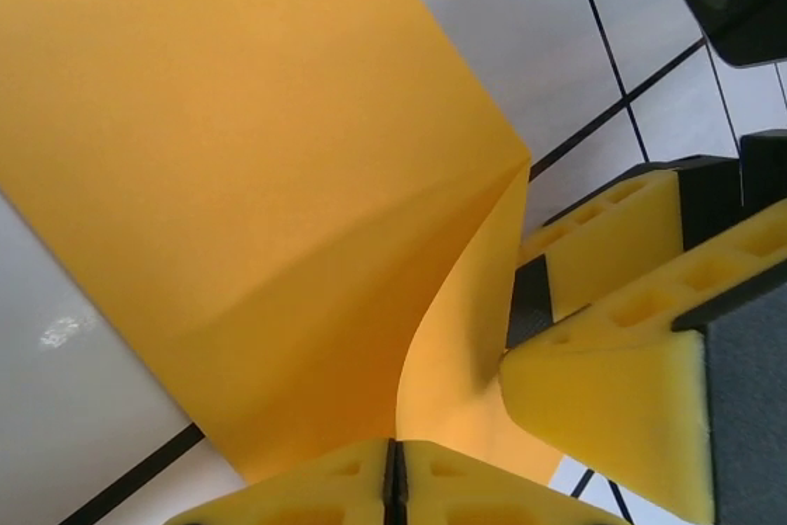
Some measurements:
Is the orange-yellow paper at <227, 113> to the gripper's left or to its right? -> Confirmed: left.
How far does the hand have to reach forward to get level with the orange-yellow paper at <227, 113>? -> Roughly 5.4 cm ahead of the tips.
